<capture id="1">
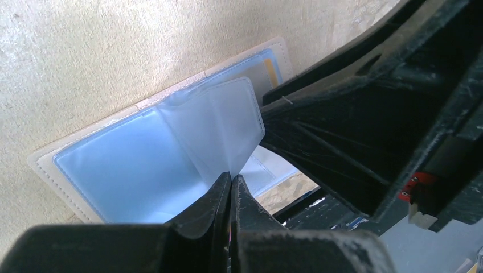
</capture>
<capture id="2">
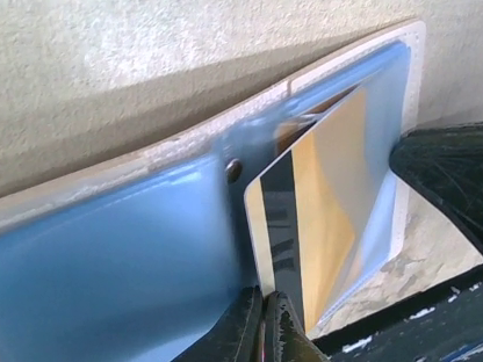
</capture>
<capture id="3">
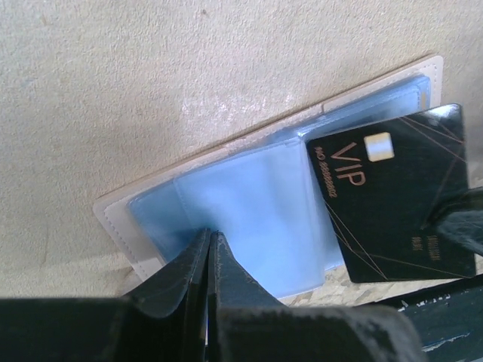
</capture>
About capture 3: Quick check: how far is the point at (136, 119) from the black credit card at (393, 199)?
I'd say 4 inches.
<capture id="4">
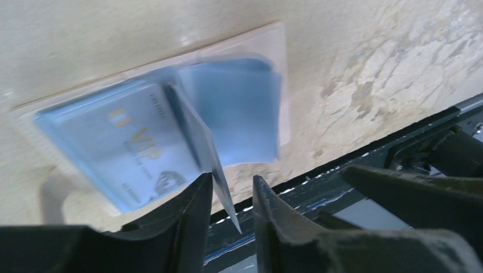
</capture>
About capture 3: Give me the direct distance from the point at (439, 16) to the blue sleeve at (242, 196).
It comes to 4 inches.
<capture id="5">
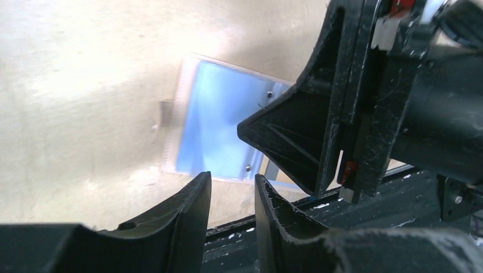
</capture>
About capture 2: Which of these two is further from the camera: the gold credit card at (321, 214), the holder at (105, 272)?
My answer is the gold credit card.
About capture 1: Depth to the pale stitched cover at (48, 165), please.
It's 5 inches away.
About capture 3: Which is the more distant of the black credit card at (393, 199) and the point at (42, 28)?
The black credit card at (393, 199) lies farther out.
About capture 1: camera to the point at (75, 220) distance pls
It's 6 inches away.
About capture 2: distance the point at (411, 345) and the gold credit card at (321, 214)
Around 6 inches, point to point.
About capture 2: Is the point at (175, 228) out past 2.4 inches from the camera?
yes
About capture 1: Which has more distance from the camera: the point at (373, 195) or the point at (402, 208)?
Farther: the point at (402, 208)
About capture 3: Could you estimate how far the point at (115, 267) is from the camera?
About 6 inches from the camera.
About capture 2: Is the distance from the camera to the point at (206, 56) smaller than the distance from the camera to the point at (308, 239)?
yes
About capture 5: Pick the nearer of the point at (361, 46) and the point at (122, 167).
Pretty sure it's the point at (361, 46).
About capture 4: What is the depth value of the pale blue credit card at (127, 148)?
I'd say 6 inches.
